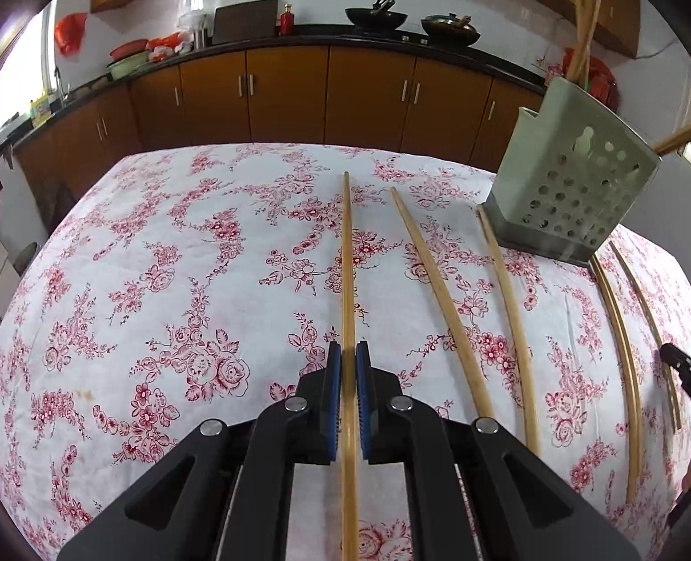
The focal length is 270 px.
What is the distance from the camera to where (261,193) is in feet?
0.680

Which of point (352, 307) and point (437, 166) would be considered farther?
point (437, 166)

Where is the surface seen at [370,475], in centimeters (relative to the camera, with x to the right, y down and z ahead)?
(1.0, 8.2, 9.3)

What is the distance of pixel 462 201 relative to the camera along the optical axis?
227 mm

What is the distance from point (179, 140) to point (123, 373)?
1.555 m

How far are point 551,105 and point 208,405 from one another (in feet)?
0.829

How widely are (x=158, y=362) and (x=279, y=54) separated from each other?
127.8 centimetres

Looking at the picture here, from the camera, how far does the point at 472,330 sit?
0.469 ft

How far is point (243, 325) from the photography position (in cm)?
13.4

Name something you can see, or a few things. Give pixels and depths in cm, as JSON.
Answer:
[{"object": "wooden chopstick", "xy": [347, 268], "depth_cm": 16.1}, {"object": "pale green perforated utensil holder", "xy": [568, 188], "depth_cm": 14.2}]

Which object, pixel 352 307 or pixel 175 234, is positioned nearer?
pixel 352 307

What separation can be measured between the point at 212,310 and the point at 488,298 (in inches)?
6.51

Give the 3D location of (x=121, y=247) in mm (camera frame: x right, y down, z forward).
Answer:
(-175, -26, 160)

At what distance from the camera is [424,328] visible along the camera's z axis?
0.142m

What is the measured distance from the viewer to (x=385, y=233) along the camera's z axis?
0.188 metres

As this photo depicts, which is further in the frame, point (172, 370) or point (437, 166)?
point (437, 166)

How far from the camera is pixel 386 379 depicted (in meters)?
0.090

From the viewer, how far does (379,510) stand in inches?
3.25
